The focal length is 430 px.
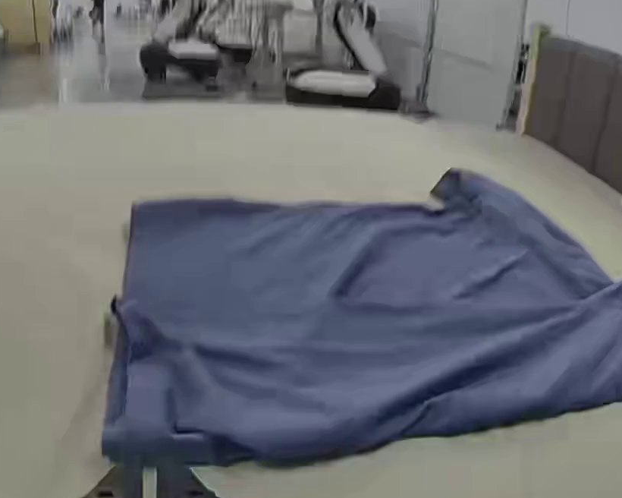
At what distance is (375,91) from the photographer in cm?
259.3

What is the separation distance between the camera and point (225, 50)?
4456 millimetres

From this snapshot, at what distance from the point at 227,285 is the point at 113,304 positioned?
10.1 centimetres

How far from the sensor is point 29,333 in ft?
0.90

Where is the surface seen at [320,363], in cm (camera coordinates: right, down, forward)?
(0.9, 8.1, 30.8)

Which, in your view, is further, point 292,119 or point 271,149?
point 292,119

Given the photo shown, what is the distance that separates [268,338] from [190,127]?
62.1 centimetres

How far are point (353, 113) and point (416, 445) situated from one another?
99.8cm

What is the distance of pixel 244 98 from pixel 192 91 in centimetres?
46.2

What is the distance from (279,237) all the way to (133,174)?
26.3cm

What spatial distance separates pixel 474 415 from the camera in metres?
0.29

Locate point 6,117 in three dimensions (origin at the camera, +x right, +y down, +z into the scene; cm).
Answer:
(-70.0, -34.1, 82.0)

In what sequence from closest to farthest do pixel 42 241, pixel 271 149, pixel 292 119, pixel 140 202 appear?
pixel 42 241 → pixel 140 202 → pixel 271 149 → pixel 292 119

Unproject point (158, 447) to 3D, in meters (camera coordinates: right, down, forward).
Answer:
(-0.082, 0.116, 0.220)

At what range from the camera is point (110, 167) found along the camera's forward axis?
58.7 centimetres

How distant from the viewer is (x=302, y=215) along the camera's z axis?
510mm

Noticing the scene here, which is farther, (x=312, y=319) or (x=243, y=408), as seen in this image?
(x=312, y=319)

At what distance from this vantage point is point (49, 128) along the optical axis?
75.1cm

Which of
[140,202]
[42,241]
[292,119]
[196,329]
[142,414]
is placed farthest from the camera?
[292,119]

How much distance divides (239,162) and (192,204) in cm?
20.9

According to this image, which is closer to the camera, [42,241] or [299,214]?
[42,241]

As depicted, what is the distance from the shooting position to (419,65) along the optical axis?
3.55m

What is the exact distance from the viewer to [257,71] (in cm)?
431.5
